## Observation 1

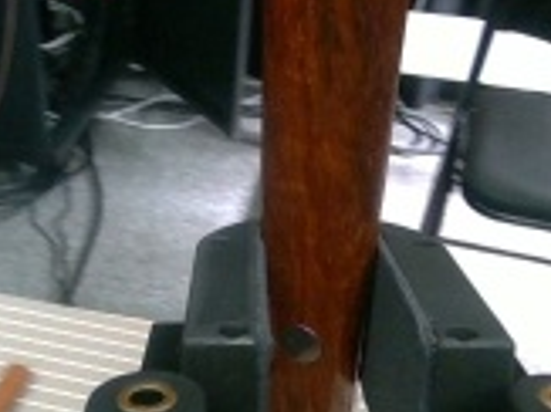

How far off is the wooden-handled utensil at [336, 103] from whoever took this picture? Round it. The camera is 8 cm from the wooden-handled utensil at [336, 103].
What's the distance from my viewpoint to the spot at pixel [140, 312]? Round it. Roughly 140 cm.
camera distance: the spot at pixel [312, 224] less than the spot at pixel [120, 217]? Yes.
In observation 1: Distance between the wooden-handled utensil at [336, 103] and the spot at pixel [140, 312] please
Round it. Straight line: 136 cm.
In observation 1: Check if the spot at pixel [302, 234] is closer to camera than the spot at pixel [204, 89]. Yes.
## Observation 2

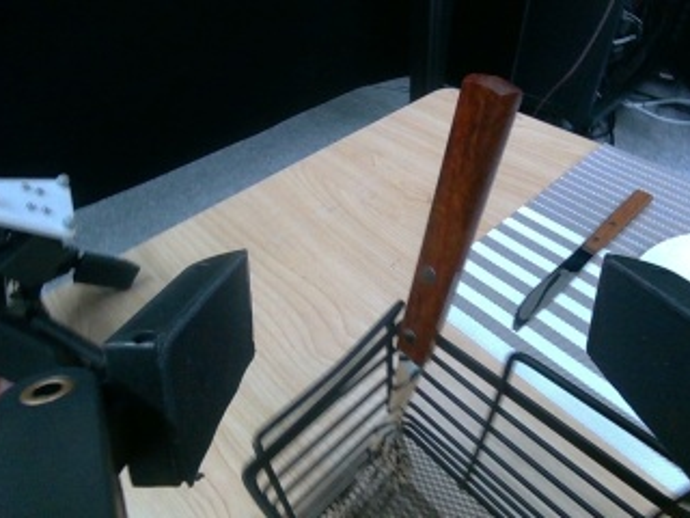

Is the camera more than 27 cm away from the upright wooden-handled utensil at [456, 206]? No.
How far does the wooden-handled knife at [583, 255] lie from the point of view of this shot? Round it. About 36 cm from the camera.
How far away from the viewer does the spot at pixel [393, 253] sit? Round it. The depth is 38 cm.
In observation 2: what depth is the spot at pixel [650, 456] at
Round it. It's 25 cm away.
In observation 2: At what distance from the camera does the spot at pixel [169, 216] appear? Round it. The camera is 140 cm from the spot at pixel [169, 216].
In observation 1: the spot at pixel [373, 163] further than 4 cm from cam Yes.
